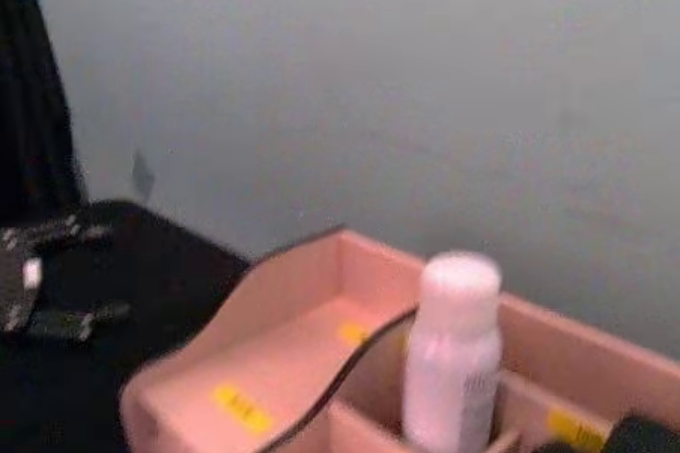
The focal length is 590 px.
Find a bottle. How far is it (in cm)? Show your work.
Pixel: (455, 336)
Edges: (408, 355), (499, 367)
Span in the image = √((499 − 408)² + (367 − 355)²) = 92 px
Physical span ≈ 4.2 cm
Depth = focal length × physical span / span in the image = 590 × 4.2 / 92 = 26.9 cm
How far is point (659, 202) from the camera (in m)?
0.36
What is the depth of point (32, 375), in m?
0.51
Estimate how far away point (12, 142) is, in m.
0.90
